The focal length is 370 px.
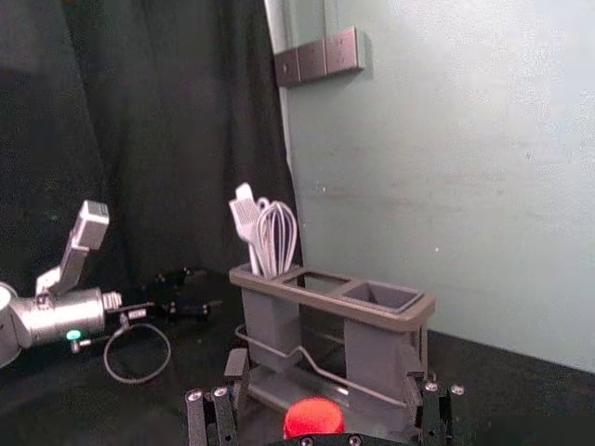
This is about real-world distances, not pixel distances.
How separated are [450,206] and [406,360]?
29.39 inches

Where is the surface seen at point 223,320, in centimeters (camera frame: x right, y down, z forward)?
(-13.1, 17.4, 65.8)

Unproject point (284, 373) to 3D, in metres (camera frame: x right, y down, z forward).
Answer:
(-0.017, 0.197, 0.477)

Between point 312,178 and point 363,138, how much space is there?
203 millimetres

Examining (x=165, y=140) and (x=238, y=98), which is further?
(x=238, y=98)

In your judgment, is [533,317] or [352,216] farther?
[352,216]

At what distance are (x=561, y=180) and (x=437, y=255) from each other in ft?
0.960

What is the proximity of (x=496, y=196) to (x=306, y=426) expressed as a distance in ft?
2.394

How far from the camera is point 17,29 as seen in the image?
26.98 inches

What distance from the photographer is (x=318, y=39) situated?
89.1cm

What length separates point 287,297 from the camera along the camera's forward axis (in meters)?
0.380

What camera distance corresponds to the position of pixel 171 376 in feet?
1.645

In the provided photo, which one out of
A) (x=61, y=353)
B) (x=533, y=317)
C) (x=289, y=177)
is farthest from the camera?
(x=289, y=177)

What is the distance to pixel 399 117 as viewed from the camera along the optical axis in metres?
0.850

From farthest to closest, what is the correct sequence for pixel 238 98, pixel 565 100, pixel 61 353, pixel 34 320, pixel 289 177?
pixel 289 177 → pixel 238 98 → pixel 565 100 → pixel 61 353 → pixel 34 320

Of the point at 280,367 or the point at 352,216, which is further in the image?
the point at 352,216

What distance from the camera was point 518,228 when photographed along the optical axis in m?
0.740

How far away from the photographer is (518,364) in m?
0.473

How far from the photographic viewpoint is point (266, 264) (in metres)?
0.433

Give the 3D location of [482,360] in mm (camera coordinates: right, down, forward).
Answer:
(250, 185, 489)

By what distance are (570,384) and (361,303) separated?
312 millimetres

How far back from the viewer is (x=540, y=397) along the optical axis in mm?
419

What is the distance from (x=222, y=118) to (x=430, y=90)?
52.4 centimetres
